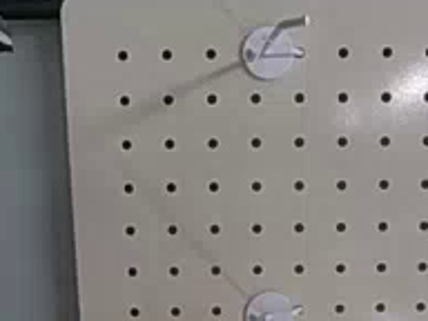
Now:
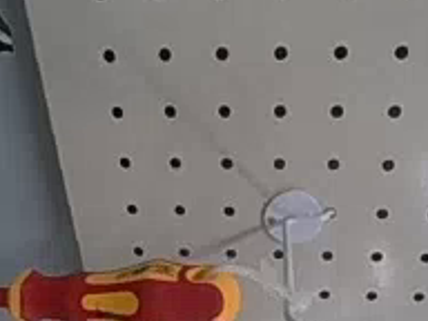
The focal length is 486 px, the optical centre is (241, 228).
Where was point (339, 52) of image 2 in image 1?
[298, 185]
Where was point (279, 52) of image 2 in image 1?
[255, 185]
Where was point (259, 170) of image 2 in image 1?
[241, 275]
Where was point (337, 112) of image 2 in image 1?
[300, 228]
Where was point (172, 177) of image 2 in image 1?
[171, 283]
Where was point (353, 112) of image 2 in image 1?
[311, 228]
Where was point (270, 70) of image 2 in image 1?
[249, 199]
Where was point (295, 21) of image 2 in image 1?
[266, 165]
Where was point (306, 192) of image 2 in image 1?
[279, 293]
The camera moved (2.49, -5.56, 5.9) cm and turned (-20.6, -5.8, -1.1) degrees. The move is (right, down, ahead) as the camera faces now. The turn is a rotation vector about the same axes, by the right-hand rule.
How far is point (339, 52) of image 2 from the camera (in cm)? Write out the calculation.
Match in image 1: (298, 185)
Lens distortion: small
Corrected for the turn = (298, 185) rotated by (20.6, 5.8, 1.1) degrees = (361, -6)
Disparity in y = -6 − 52 = -58 px
Pixels from centre = -6 − 228 = -234 px
Depth = (focal length × move down − pixels from centre × move ahead) / disparity = (486 × (-5.56) − (-234) × 5.9) / (-58) = (-2702.16 − (-1380.6)) / (-58) = -1321.56 / (-58) = 22.8 cm
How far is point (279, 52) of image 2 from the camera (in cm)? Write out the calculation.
Match in image 1: (255, 185)
Lens distortion: small
Corrected for the turn = (255, 185) rotated by (20.6, 5.8, 1.1) degrees = (312, -6)
Disparity in y = -6 − 52 = -58 px
Pixels from centre = -6 − 228 = -234 px
Depth = (focal length × move down − pixels from centre × move ahead) / disparity = (486 × (-5.56) − (-234) × 5.9) / (-58) = (-2702.16 − (-1380.6)) / (-58) = -1321.56 / (-58) = 22.8 cm
